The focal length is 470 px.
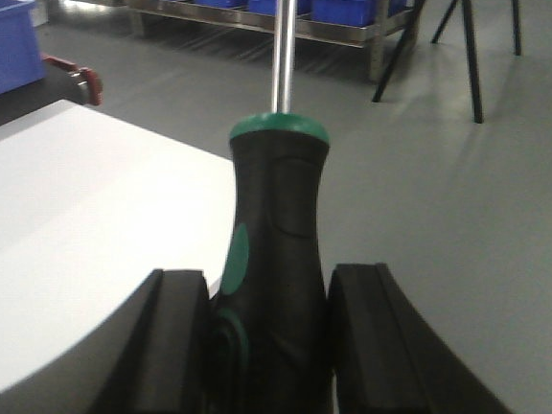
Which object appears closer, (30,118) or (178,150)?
(178,150)

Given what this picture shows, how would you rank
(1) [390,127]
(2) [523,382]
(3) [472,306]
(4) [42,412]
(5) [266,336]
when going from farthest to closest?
(1) [390,127] > (3) [472,306] > (2) [523,382] > (5) [266,336] > (4) [42,412]

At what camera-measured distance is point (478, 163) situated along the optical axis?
6.907ft

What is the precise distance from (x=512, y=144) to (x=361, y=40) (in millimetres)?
945

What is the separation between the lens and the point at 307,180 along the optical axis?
114mm

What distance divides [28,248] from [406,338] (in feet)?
2.34

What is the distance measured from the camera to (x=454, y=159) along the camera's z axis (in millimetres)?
2133

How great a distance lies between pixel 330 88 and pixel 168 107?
95.6 cm

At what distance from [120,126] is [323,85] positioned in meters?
2.05

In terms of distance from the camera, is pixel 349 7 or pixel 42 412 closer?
pixel 42 412

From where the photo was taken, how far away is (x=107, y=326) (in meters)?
0.09

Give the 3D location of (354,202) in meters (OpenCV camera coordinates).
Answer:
(0.315, -0.018, 1.913)

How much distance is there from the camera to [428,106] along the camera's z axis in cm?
255.1

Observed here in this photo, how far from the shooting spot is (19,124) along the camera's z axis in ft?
3.25

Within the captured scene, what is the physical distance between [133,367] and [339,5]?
2.73 m

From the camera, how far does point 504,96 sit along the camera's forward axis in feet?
8.57

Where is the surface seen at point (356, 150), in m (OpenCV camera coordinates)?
(0.381, -0.265, 2.221)

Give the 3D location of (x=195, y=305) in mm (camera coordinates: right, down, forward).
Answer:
(-16, 19, 95)

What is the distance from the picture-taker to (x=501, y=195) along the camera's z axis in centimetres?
191.7

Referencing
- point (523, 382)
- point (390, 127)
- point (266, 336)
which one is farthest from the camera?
point (390, 127)

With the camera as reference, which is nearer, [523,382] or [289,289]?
[289,289]

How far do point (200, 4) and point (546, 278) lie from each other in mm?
2620

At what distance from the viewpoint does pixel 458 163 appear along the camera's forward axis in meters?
2.11
